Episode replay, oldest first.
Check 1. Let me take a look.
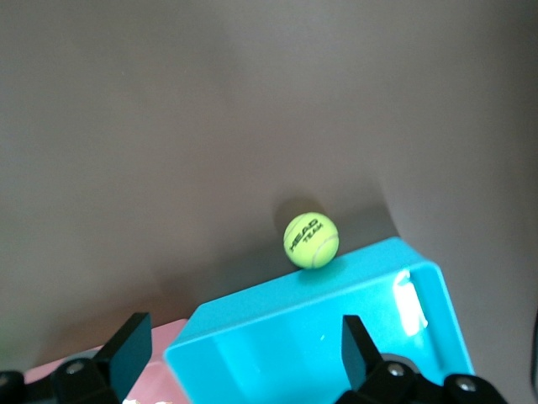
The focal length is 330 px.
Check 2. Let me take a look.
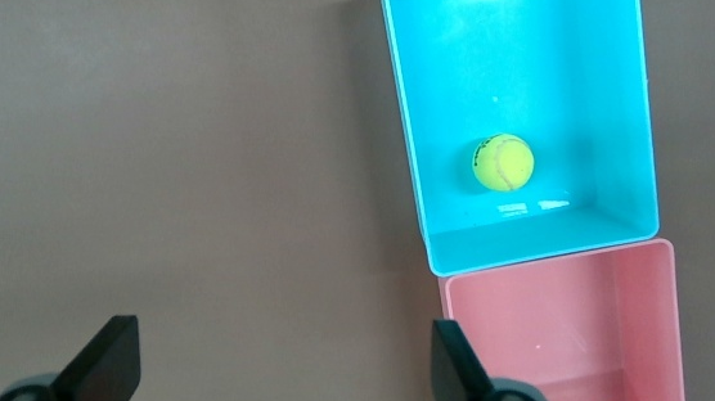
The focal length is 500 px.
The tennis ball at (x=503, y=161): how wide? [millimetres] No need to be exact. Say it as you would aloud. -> sixty-three millimetres
